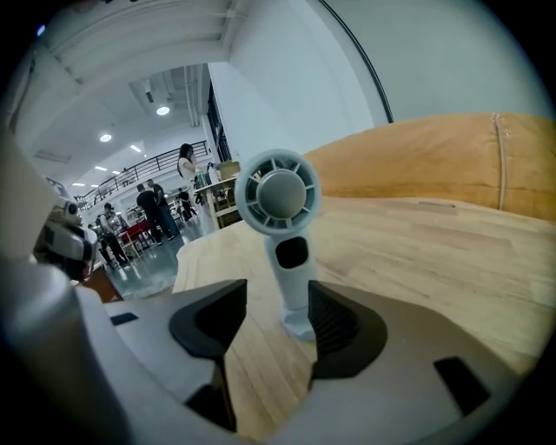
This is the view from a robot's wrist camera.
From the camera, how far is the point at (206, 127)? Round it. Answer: 4.4 m
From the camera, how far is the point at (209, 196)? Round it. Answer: 1.3 m
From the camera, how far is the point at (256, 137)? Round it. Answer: 1.3 m
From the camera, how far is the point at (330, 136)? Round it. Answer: 0.6 m
